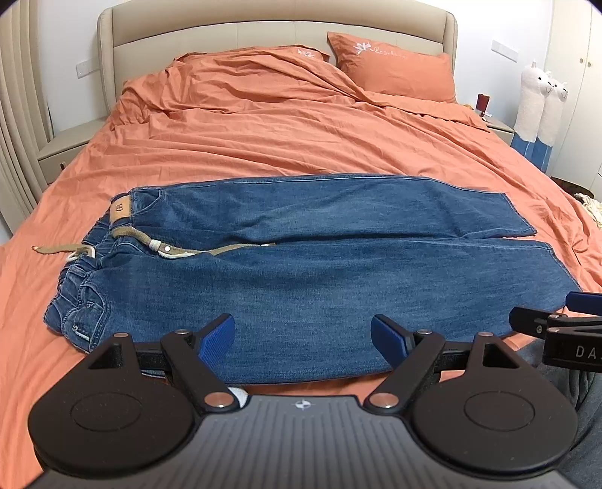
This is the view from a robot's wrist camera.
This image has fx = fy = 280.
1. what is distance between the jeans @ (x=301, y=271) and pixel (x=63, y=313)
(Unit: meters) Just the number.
0.339
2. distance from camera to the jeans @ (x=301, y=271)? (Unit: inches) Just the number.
14.6
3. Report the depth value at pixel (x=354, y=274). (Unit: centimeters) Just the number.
38.4
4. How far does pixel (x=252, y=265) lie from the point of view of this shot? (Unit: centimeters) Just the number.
36.2
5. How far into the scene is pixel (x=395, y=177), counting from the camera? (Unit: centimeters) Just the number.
58.0
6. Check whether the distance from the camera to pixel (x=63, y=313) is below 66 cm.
yes
